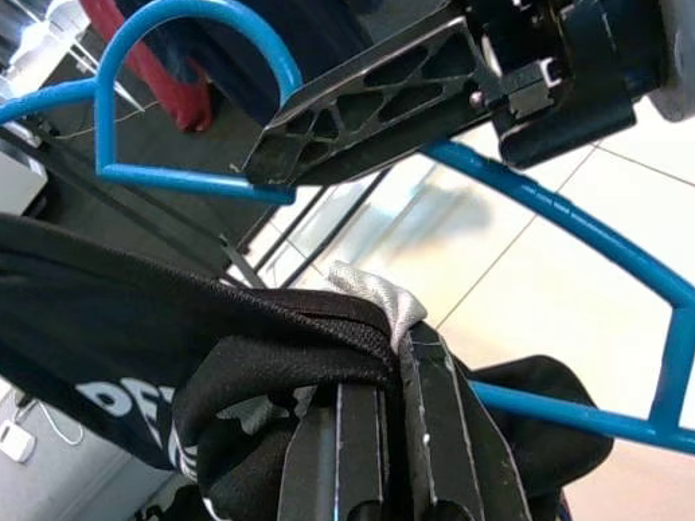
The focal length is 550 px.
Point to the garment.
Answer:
(69, 339)

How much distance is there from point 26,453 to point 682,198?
1252 mm

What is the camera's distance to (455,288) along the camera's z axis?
106.7cm

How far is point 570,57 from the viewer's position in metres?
0.115

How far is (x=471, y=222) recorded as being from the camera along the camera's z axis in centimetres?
111.7

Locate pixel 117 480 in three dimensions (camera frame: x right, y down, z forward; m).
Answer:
(-0.407, 0.390, 0.953)

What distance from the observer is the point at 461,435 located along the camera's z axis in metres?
0.071

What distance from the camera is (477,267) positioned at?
1.067 metres

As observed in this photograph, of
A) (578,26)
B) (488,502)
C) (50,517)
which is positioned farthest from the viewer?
(50,517)

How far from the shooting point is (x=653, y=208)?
37.82 inches

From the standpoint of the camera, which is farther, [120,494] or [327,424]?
[120,494]

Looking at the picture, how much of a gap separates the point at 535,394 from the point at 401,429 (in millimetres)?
74

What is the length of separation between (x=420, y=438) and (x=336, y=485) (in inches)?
0.50

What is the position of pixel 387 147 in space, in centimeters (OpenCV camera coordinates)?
(1.0, -2.7, 13.3)

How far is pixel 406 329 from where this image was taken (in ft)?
0.302

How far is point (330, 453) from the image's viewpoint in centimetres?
7.2
